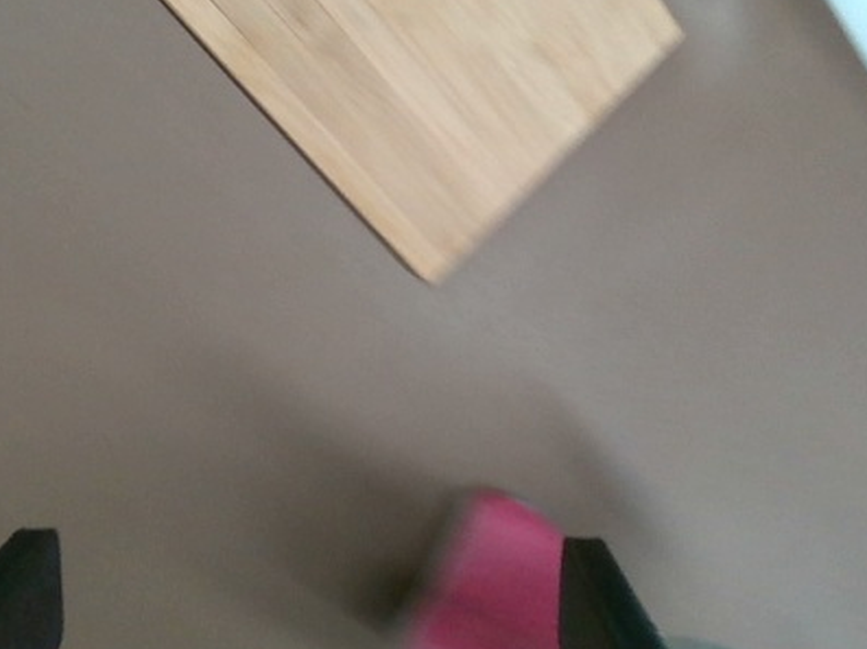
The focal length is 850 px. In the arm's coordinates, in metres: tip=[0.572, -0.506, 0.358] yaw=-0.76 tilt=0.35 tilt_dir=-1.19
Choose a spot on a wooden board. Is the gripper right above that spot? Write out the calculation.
Wooden board: at (433, 99)
Spot straight below the gripper: (153, 239)
Error right in the image ≈ 0.172 m
Error up in the image ≈ 0.076 m
Image right, in the arm's axes = (cos(yaw), sin(yaw)) = (cos(-0.76), sin(-0.76)) = (0.725, -0.689)
Image up, in the arm's axes = (-sin(yaw), cos(yaw)) = (0.689, 0.725)
Move = error right × image right + error up × image up = 0.172 × (0.725, -0.689) + 0.076 × (0.689, 0.725) = (0.177, -0.063) m
Goal = tip + move = (0.572, -0.506) + (0.177, -0.063) = (0.749, -0.569) m
Length of the move = √(0.177² + (-0.063)²) = 0.188 m
Lined up (within 0.02 m)? 0.188 ≥ 0.02, so no
